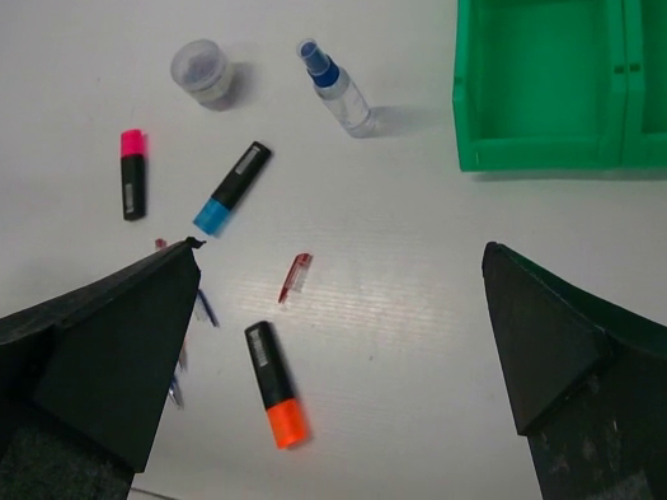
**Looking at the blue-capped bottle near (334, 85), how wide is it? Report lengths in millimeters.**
I'd put it at 29 mm.

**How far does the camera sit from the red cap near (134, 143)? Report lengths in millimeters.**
The camera is 558 mm from the red cap near (134, 143).

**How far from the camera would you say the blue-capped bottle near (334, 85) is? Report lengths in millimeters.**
It's about 404 mm away.

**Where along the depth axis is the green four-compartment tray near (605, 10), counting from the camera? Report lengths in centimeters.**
Approximately 36.3 cm.

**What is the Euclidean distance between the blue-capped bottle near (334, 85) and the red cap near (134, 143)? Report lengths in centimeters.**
My estimate is 28.1 cm.

